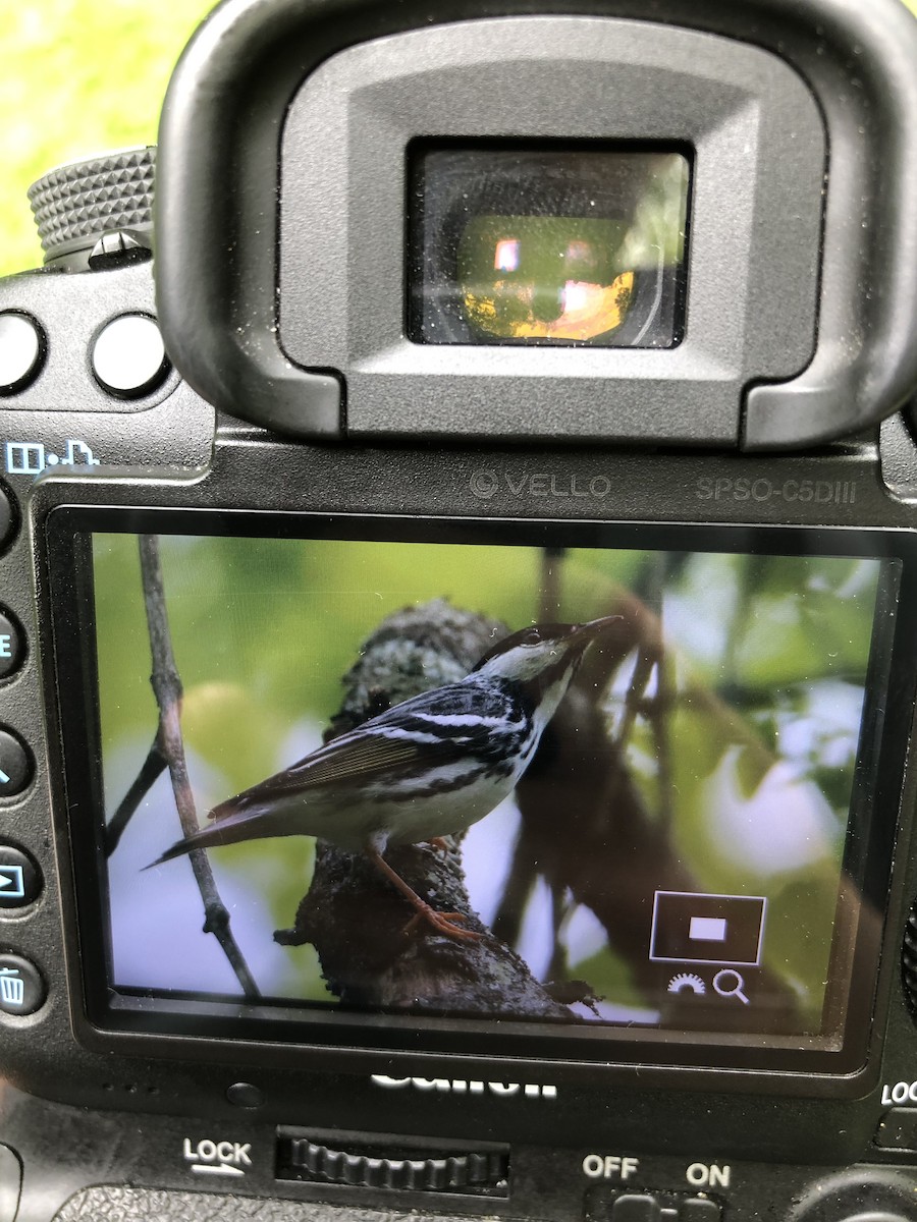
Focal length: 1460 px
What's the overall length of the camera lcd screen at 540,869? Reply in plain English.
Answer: Physically, the camera lcd screen at 540,869 is about 69 millimetres in length.
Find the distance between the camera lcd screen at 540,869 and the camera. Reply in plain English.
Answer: The camera sees the camera lcd screen at 540,869 at a depth of 128 millimetres.
